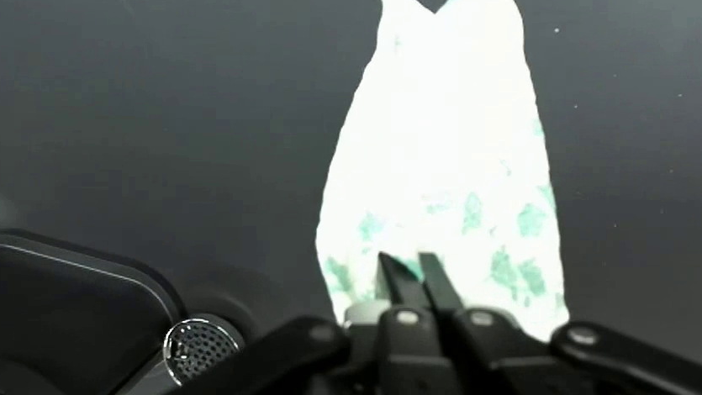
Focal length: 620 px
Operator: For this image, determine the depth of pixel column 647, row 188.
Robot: In this image, the depth of pixel column 647, row 188 is roughly 50.1 cm.
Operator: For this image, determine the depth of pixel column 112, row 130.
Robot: In this image, the depth of pixel column 112, row 130 is roughly 59.4 cm.
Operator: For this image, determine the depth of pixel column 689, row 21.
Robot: In this image, the depth of pixel column 689, row 21 is roughly 46.4 cm.
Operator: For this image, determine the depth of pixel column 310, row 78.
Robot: In this image, the depth of pixel column 310, row 78 is roughly 53.6 cm.
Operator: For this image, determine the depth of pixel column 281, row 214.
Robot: In this image, the depth of pixel column 281, row 214 is roughly 57.7 cm.
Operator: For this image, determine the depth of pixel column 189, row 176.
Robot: In this image, the depth of pixel column 189, row 176 is roughly 58.9 cm.
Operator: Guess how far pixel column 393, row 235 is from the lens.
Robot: Pixel column 393, row 235 appears at a camera distance of 16.4 cm.
